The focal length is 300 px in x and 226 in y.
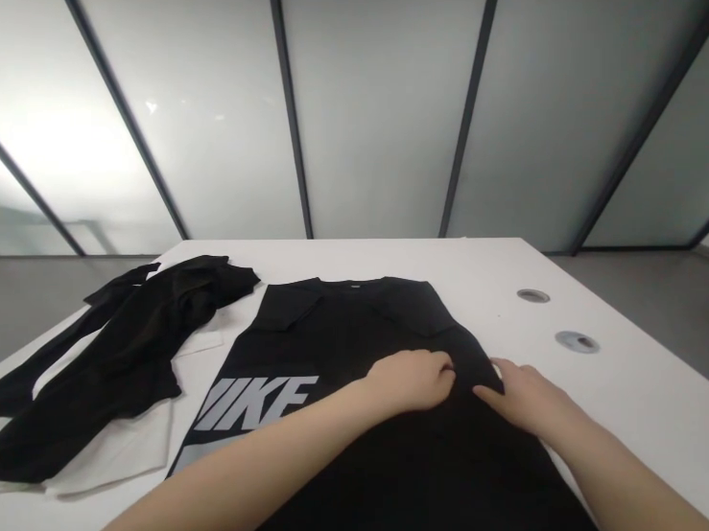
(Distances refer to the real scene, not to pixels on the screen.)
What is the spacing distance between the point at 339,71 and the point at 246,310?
1.739 metres

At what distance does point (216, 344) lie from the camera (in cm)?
57.3

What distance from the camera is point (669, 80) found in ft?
5.420

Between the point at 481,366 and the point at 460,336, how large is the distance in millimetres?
90

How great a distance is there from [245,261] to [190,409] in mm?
563

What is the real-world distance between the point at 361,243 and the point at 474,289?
447 millimetres

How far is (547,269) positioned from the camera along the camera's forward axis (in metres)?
0.863

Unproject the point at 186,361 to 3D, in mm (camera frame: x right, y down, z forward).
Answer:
(-313, 237, 534)

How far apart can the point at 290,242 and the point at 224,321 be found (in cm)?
51.4

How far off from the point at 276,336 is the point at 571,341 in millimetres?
567

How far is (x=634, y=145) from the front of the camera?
196.8 cm

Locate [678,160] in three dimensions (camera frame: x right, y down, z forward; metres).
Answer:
(2.114, -0.911, 2.077)

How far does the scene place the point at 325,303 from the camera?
68.8 centimetres

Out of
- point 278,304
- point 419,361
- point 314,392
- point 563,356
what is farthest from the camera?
point 278,304

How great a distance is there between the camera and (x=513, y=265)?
34.25 inches

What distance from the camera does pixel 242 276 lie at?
30.13 inches

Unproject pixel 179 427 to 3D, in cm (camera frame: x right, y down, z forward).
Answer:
(-25.1, 30.8, 40.6)

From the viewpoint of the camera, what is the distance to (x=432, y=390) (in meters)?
0.353

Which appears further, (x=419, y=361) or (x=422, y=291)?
(x=422, y=291)

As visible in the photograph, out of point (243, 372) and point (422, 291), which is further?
point (422, 291)

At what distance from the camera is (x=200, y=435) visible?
398 millimetres

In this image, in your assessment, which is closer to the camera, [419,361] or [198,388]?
[419,361]

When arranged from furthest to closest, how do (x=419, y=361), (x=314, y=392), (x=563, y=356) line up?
(x=563, y=356), (x=314, y=392), (x=419, y=361)
